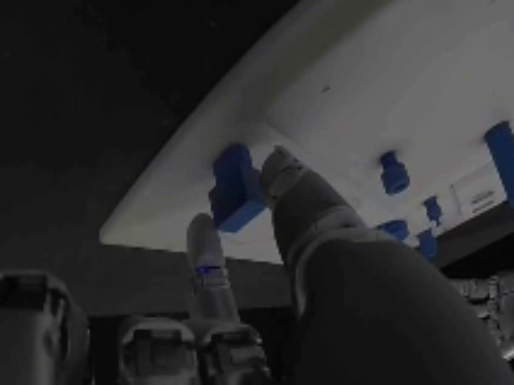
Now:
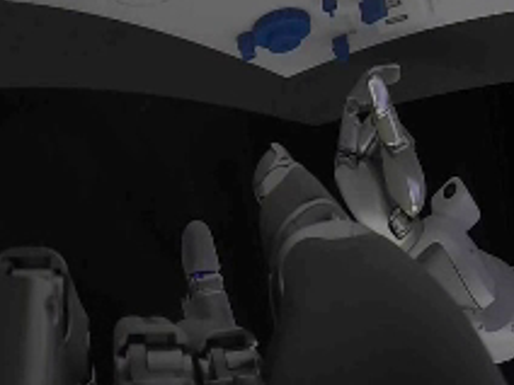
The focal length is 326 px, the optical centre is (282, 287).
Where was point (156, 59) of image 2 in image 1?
[246, 283]
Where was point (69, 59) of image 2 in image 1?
[156, 291]
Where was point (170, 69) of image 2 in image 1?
[258, 289]
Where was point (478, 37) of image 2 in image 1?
out of view
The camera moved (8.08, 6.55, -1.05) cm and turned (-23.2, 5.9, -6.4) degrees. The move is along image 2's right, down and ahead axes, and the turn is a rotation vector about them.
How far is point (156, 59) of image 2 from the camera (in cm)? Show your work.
In image 1: (246, 283)
Lens distortion: too large to triangulate
Depth by eye ≈ 32.4 cm
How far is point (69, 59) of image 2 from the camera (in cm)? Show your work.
In image 1: (156, 291)
Lens distortion: too large to triangulate
Depth by eye ≈ 25.7 cm
